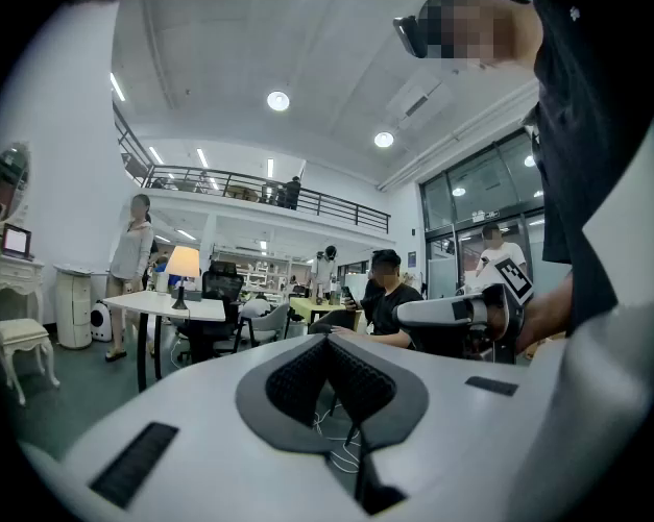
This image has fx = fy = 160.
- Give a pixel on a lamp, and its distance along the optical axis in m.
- x=183, y=267, 0.69 m
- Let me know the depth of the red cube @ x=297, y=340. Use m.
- I'd need a view that shows the red cube, and this one doesn't.
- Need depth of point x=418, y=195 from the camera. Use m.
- 4.33 m
